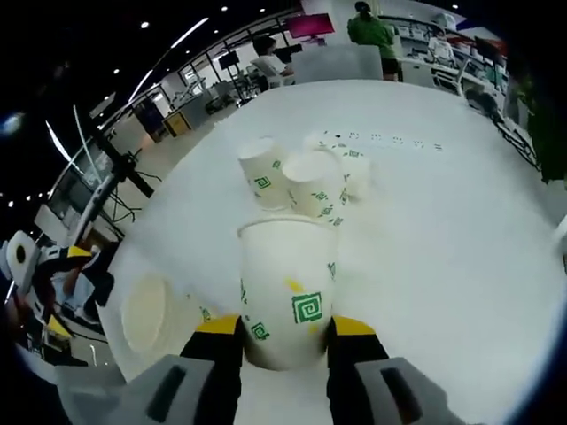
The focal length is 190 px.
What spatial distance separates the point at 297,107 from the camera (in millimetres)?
488

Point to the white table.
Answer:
(443, 221)

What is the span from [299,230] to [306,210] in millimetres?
83

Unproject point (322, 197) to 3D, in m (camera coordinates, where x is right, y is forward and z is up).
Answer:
(0.032, 0.156, 0.026)

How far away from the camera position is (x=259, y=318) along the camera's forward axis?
0.084 meters

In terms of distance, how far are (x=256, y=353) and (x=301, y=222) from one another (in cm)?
7.3

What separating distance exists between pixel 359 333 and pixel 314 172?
0.125 metres

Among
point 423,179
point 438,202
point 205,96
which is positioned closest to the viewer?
point 438,202

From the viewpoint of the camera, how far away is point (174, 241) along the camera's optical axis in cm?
28.8

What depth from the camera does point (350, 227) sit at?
7.99 inches

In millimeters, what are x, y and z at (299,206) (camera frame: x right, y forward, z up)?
(14, 170, 19)

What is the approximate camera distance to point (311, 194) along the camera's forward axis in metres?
0.154

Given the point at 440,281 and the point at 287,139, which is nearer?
the point at 440,281

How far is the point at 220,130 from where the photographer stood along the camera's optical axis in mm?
573

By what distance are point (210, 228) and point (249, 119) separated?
1.479 ft

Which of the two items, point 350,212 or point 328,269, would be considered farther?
point 350,212

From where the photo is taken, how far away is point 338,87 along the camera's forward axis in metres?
0.548

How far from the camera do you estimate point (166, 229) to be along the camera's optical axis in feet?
1.048
